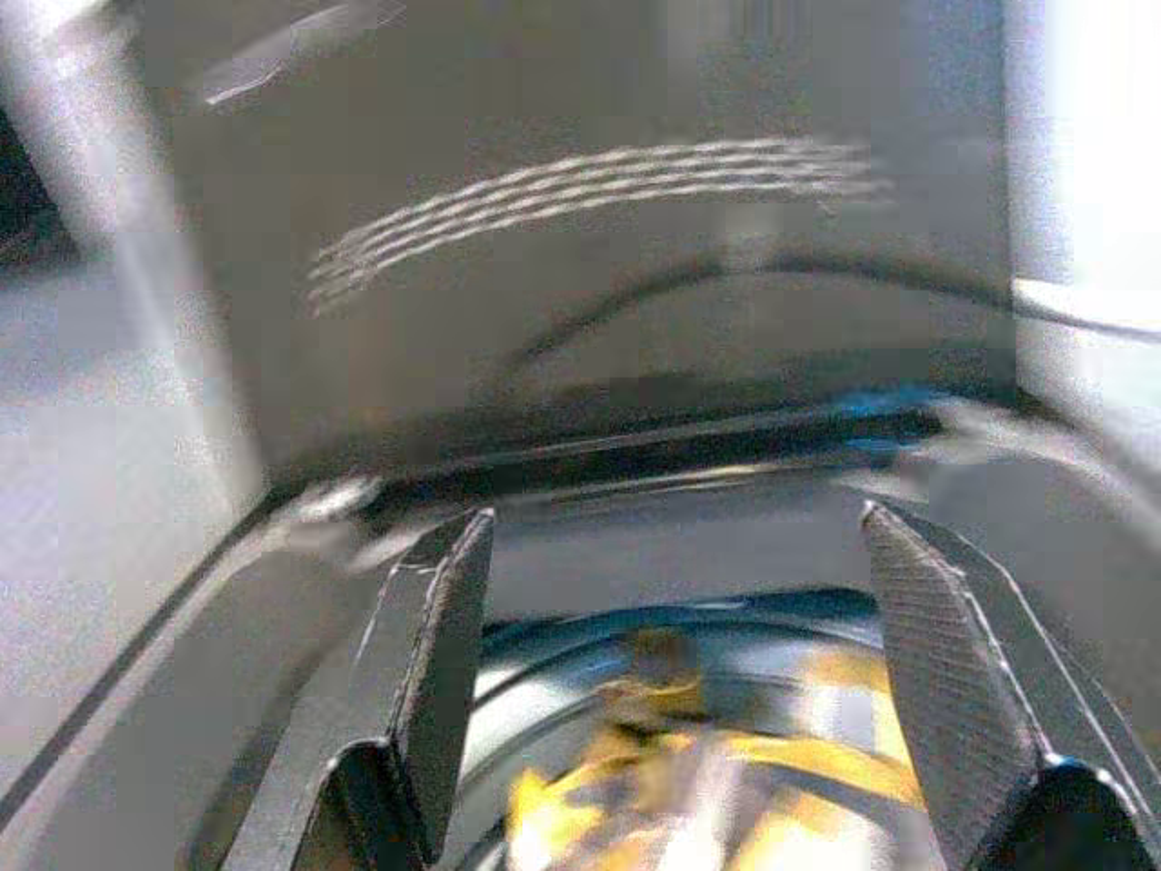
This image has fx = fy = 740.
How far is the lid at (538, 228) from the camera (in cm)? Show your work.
Actual size ~ 36.8 cm
Endpoints: (198, 241), (1006, 212)
Apparent size = sqrt((1006 - 198)**2 + (241 - 212)**2) = 809 px
Depth = focal length * actual size / apparent size = 740 * 36.8 / 809 = 33.7 cm
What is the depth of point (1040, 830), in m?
0.068
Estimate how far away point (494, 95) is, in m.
0.310
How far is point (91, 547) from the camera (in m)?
0.492
